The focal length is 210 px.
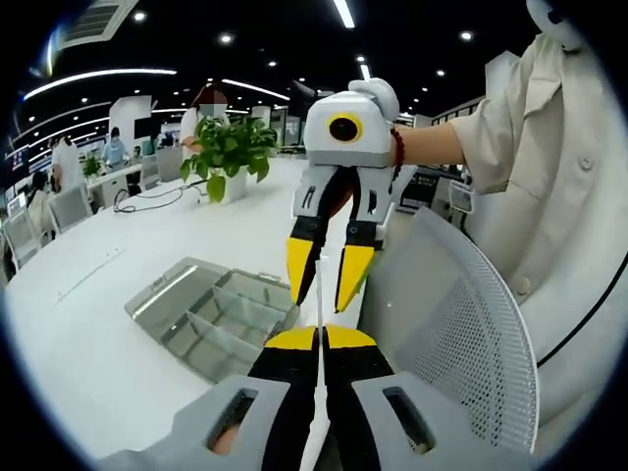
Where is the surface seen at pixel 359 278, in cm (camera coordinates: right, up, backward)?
(2.7, -2.9, -13.3)

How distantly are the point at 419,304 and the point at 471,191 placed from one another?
2085 mm

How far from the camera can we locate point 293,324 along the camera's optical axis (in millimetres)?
252

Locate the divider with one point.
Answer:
[319,312]

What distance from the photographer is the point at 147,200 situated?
0.691 m

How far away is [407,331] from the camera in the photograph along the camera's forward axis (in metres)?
0.214

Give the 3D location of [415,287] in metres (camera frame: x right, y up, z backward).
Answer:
(0.127, -0.071, -0.246)

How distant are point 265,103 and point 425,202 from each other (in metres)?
5.122

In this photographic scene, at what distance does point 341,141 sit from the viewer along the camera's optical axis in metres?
0.157

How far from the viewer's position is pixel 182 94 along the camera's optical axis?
3547 mm

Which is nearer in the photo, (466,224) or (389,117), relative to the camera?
(389,117)

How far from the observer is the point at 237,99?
4.600 metres

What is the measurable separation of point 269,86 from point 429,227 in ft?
19.427

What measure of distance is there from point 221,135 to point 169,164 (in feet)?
5.884

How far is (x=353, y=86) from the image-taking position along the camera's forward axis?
0.525ft

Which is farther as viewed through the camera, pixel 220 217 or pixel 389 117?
pixel 220 217

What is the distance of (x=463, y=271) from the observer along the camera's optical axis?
18.2 centimetres

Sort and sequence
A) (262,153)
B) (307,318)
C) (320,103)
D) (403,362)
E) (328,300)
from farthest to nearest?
(262,153) > (328,300) > (307,318) > (403,362) > (320,103)
